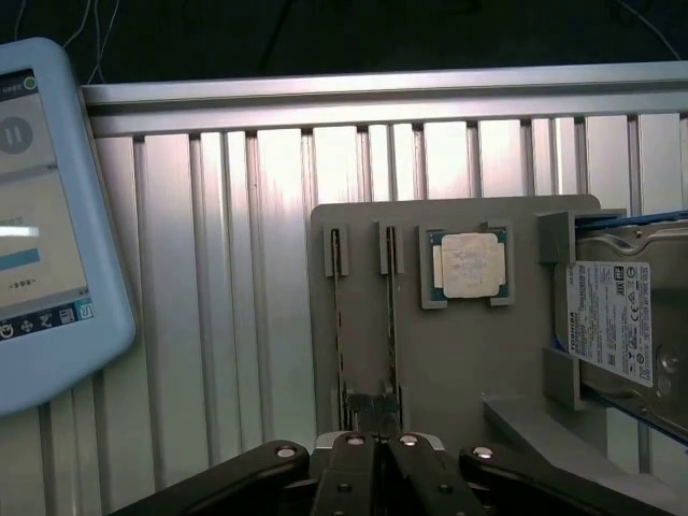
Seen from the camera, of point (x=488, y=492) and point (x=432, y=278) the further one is point (x=432, y=278).
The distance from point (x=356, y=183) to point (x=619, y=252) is 0.17 m.
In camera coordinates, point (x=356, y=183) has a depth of 0.30 m.
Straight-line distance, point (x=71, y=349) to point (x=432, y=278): 0.24 m.
